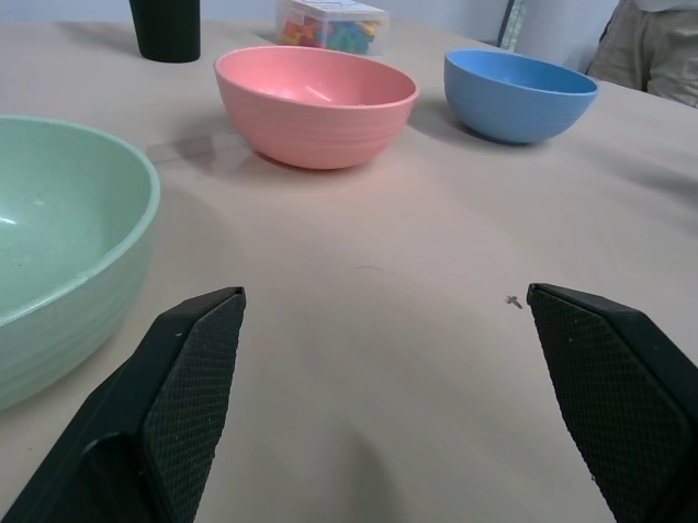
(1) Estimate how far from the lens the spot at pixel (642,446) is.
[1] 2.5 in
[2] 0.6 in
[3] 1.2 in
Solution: 1
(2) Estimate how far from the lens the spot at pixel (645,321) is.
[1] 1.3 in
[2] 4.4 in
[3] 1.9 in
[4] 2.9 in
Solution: 4
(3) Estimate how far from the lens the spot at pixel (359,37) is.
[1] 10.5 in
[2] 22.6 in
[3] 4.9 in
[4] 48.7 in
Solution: 2
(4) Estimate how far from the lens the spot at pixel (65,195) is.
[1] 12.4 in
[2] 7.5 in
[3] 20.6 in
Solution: 2
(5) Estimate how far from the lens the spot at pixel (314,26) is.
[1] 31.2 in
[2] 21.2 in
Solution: 2
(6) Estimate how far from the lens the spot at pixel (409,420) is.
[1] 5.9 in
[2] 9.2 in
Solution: 1
